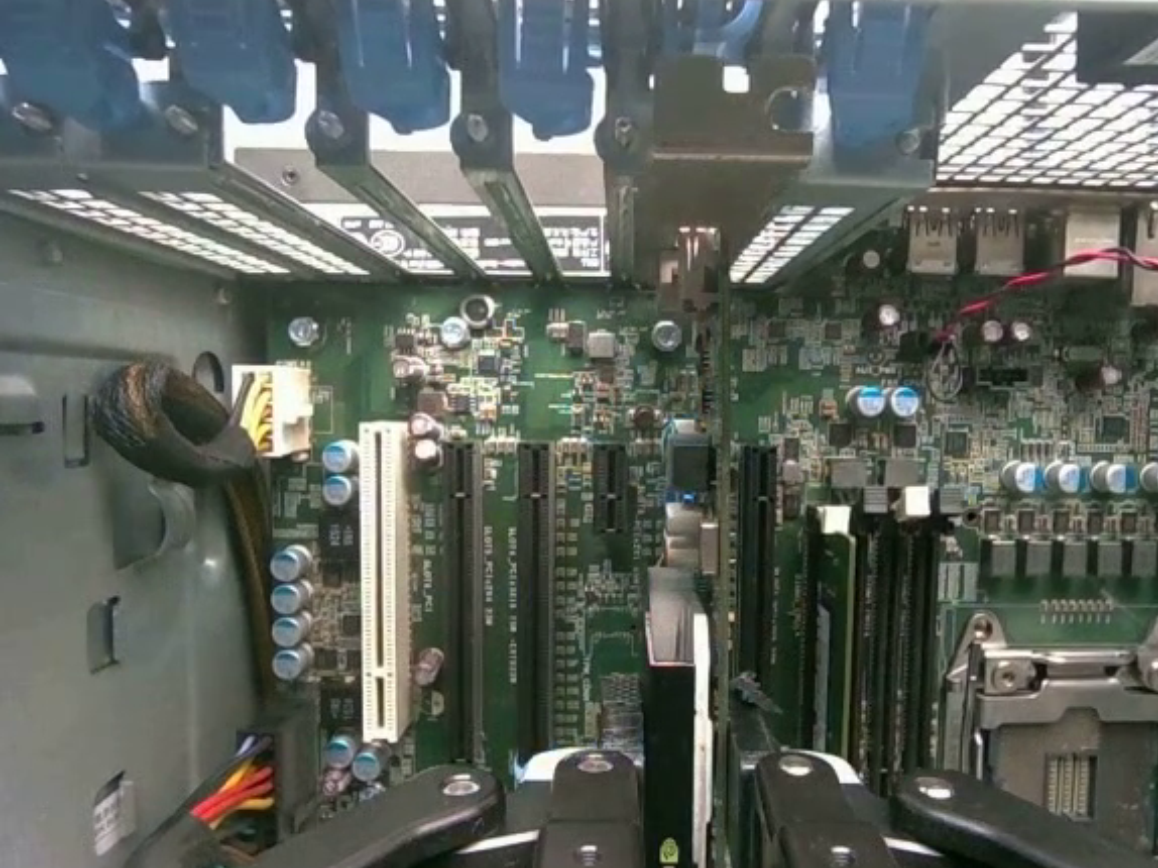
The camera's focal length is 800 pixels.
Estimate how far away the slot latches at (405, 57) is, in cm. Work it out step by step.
True size ≈ 1.2 cm
Edges: (346, 68), (441, 51)
Size in pixels = √((441 - 346)² + (68 - 51)²) = 97 px
Depth = focal length × true size / size in pixels = 800 × 1.2 / 97 = 9.9 cm
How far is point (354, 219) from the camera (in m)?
0.152
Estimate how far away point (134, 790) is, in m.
0.173
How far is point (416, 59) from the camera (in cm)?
9.8
